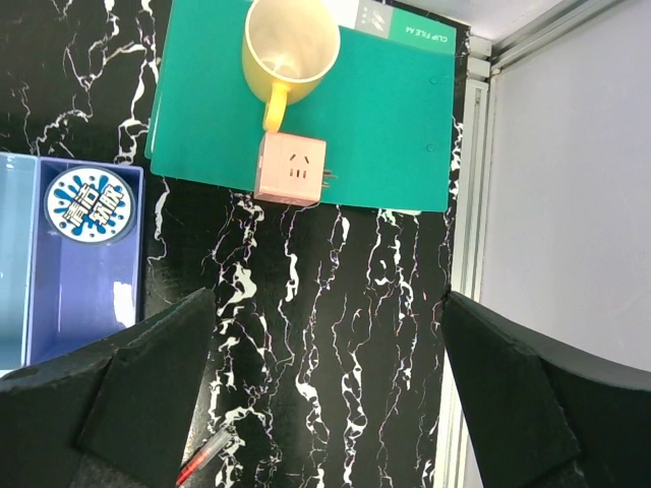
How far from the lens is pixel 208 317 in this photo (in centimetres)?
14.3

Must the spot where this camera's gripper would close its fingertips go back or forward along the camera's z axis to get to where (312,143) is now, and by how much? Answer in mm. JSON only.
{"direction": "forward", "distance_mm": 233}

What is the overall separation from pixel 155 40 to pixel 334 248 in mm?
283

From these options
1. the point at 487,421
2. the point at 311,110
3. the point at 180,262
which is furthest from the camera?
the point at 311,110

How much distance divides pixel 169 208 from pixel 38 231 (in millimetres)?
119

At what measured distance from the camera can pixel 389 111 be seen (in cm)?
45.3

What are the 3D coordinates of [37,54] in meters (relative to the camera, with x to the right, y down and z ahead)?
(-0.270, -0.179, 0.364)

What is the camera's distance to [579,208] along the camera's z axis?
17.18 inches

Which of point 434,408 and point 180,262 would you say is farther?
point 434,408

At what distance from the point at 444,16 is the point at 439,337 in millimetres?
406

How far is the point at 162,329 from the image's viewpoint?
10.5 centimetres

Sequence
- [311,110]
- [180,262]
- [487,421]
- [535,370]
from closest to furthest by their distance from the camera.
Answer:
1. [535,370]
2. [487,421]
3. [180,262]
4. [311,110]

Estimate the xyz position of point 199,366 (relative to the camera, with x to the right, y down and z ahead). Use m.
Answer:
(-0.044, 0.040, 0.134)

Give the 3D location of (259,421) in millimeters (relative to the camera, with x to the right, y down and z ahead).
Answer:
(-76, 189, 432)

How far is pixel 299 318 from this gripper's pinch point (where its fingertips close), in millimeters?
303

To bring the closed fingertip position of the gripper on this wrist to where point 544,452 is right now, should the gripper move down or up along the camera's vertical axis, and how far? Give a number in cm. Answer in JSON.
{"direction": "down", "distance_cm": 2.1}

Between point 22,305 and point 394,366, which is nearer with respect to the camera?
point 22,305

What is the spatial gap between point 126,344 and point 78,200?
0.270 metres

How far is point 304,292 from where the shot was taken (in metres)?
0.447

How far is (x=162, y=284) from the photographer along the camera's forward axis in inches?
15.72

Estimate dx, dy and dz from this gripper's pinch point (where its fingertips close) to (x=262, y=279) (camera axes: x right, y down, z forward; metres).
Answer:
(-0.070, 0.014, 0.283)

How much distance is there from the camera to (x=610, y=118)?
1.339 feet

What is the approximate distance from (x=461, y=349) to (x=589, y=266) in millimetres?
376

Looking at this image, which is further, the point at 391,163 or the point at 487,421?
the point at 391,163

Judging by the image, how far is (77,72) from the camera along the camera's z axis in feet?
1.227

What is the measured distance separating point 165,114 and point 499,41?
17.76 inches

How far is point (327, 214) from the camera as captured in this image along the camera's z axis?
0.454 meters
